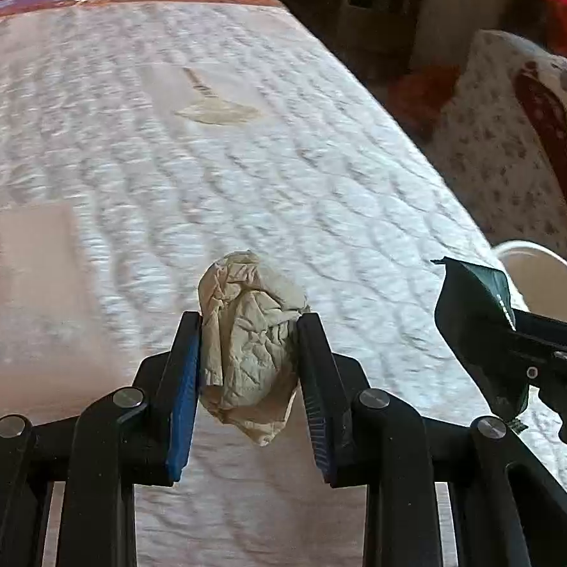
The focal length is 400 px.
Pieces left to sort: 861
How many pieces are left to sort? 861 pieces
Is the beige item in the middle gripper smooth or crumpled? The beige item is crumpled.
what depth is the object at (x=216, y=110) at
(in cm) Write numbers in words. Thirty-three centimetres
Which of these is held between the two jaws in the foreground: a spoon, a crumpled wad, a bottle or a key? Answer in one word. Wad
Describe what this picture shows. A black gripper holds a crumpled beige wad over a pale quilted surface, while another gripper at the right holds a dark green item near a white container.
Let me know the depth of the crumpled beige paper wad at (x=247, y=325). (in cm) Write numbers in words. Eleven centimetres
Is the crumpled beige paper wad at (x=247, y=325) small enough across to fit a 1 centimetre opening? No
